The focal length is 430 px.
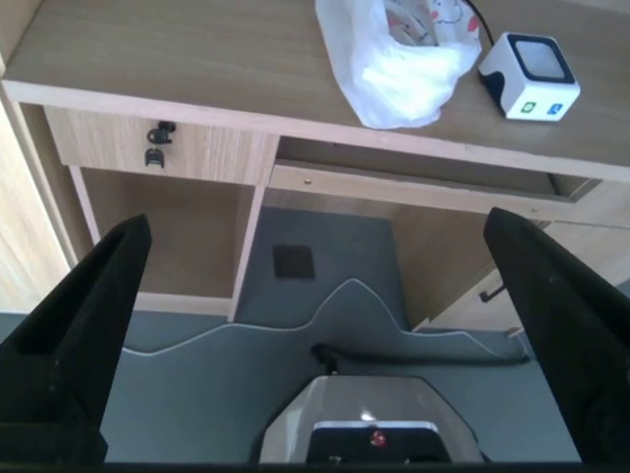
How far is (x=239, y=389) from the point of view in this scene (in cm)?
100.9

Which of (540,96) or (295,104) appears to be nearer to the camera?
(295,104)

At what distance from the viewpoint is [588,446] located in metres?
0.095

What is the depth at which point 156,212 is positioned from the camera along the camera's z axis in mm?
1070

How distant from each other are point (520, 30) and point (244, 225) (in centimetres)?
61.9

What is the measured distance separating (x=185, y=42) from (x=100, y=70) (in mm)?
124

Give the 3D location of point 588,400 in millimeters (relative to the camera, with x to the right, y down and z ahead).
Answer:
(56, 34, 94)

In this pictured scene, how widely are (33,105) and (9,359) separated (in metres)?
0.571

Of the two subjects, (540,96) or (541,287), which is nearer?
(541,287)

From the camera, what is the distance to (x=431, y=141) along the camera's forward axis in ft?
1.913

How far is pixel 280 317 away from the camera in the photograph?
3.723ft

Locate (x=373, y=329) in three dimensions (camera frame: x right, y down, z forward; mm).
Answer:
(155, 256, 1190)

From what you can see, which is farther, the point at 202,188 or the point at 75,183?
the point at 202,188

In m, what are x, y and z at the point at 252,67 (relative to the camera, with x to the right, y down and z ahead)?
(-0.084, -0.223, 0.569)

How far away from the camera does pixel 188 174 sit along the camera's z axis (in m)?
0.614

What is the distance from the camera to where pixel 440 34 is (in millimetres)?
661

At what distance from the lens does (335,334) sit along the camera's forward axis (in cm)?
115.2

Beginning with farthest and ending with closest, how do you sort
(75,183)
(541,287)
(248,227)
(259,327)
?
(259,327), (248,227), (75,183), (541,287)

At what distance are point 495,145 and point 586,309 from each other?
0.563 m

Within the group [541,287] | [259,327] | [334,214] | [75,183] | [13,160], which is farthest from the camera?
[334,214]

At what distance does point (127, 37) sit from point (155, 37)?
3.5cm

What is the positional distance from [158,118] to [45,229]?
325mm

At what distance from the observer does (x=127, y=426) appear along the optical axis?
0.898 m
